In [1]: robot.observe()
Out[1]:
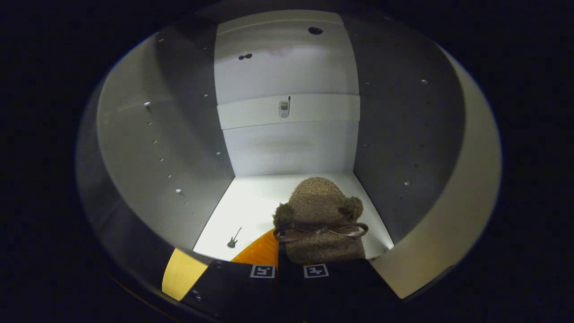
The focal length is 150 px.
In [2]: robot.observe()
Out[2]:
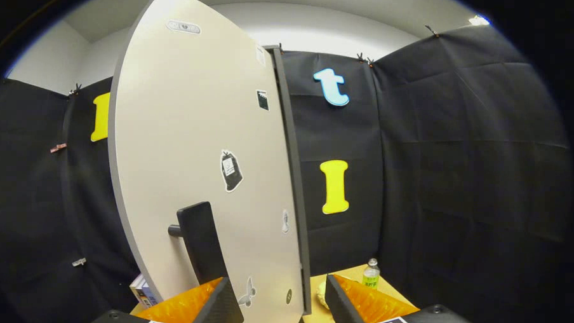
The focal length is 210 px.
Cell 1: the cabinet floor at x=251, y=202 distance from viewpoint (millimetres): 315
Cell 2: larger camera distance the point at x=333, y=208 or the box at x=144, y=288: point at x=333, y=208
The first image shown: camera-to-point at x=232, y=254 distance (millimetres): 184
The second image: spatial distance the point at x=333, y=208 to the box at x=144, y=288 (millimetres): 907
